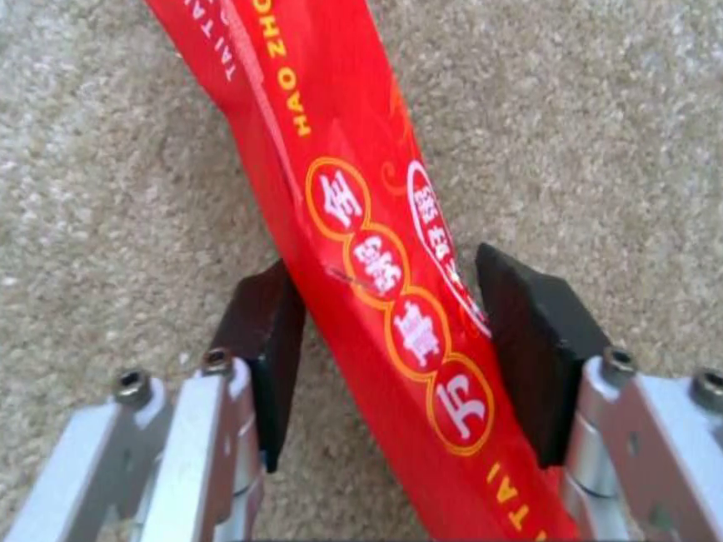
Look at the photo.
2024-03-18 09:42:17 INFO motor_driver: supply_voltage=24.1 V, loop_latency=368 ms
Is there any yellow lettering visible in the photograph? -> Yes, there is.
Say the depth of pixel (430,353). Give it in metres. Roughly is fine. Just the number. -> 0.11
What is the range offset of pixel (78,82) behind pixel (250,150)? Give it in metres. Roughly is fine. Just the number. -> 0.03
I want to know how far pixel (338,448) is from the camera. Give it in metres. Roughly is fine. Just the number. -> 0.14
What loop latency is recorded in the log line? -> The recorded loop latency is 368 ms.
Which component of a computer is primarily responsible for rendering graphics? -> The graphics processing unit (GPU).
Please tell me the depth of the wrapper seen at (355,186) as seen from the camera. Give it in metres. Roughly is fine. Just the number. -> 0.11
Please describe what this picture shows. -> The picture shows a long, shiny red packet with white and yellow lettering, positioned between two dark gripper fingers above a beige, carpet-like surface.
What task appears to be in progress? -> A gripper appears to be picking up or putting down a printed packet.
